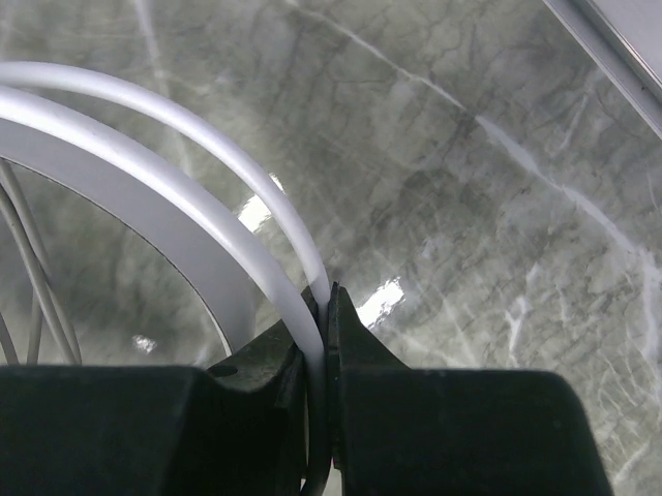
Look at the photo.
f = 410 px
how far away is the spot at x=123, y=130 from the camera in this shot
~17.3 cm

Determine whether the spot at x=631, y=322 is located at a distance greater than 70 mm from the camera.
yes

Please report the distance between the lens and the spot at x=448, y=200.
~16.4 cm

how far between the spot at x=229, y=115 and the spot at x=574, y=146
~13.4 cm

